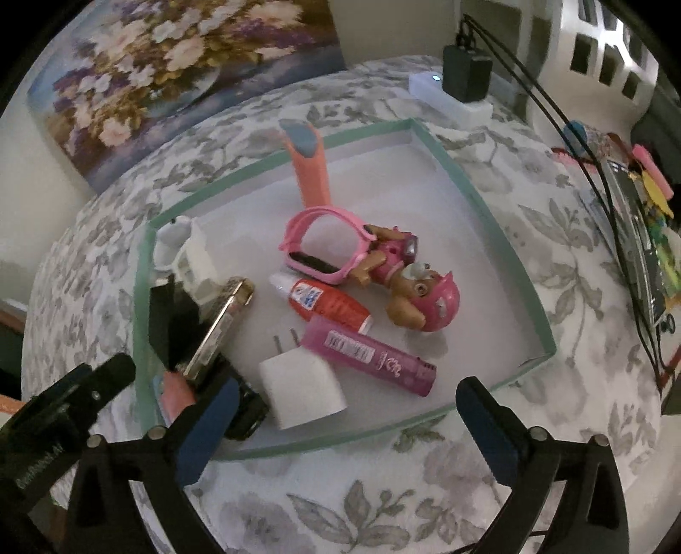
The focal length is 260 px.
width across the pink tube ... 19 mm.
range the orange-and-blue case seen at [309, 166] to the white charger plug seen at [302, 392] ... 141 mm.
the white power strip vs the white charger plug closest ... The white charger plug.
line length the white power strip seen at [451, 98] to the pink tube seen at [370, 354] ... 289 mm.
